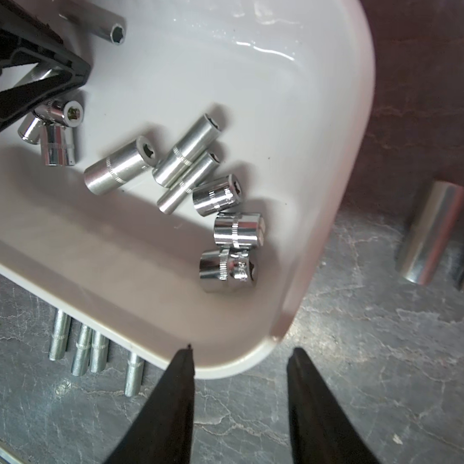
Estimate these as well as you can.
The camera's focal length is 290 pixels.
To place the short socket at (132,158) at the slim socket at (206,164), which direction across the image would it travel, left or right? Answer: Right
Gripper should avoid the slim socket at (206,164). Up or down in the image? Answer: Down
